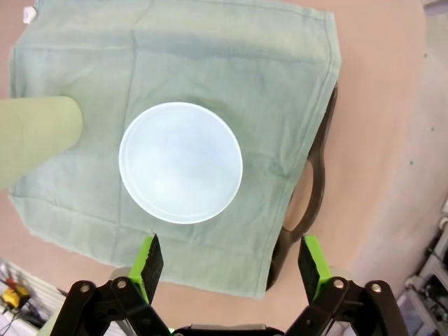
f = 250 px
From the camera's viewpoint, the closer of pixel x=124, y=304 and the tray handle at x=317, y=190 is pixel x=124, y=304.
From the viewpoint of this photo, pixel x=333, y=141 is 26.0 centimetres away.
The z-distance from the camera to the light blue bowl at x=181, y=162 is 21.9 centimetres.
